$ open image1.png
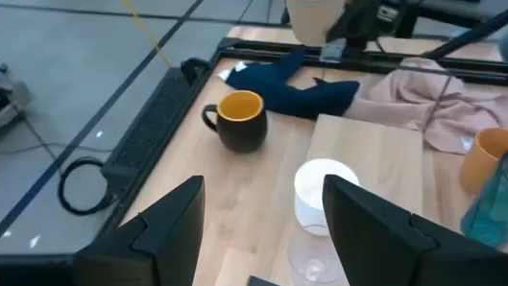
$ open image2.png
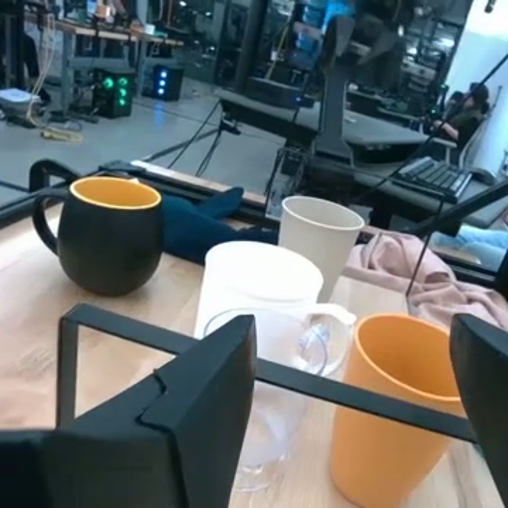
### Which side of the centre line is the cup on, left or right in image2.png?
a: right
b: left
a

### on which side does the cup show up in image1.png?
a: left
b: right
b

